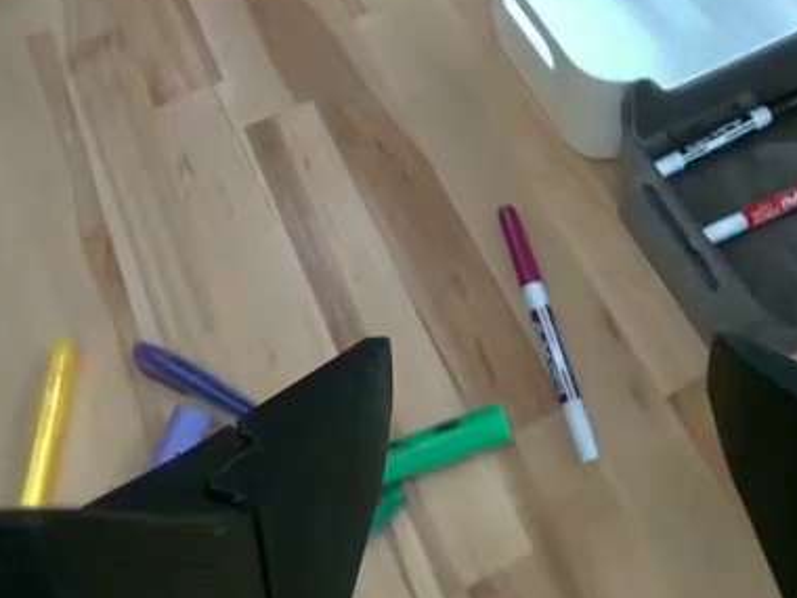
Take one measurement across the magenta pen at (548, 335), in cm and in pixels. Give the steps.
Actual size: about 13.8 cm
Edges: (505, 207), (590, 461)
Size in the image = sqrt((590 - 505)^2 + (461 - 207)^2) = 268 px
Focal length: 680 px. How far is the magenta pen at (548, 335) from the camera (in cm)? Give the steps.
Distance from the camera = focal length * actual size / size in the image = 680 * 13.8 / 268 = 35.0 cm
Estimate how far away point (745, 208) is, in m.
0.360
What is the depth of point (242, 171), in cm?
39.2
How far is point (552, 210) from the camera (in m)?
0.377
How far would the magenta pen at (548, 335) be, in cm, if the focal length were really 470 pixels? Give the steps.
Distance from the camera = focal length * actual size / size in the image = 470 * 13.8 / 268 = 24.2 cm
